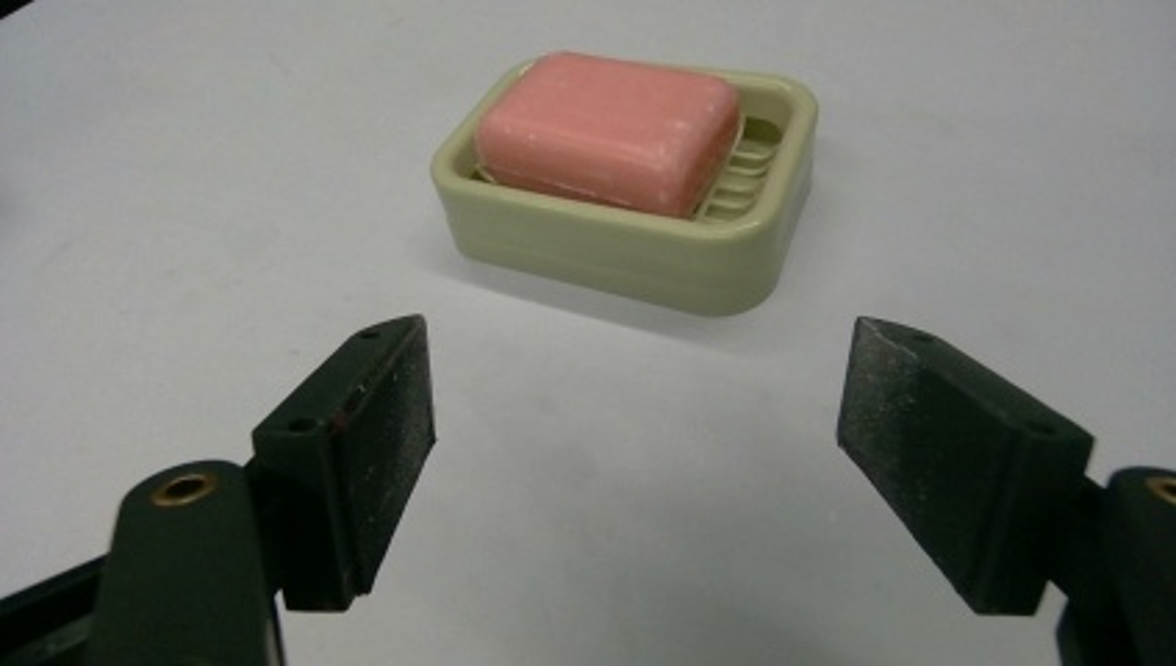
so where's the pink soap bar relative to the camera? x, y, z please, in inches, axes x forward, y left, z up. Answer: 7.4, -0.2, 2.5
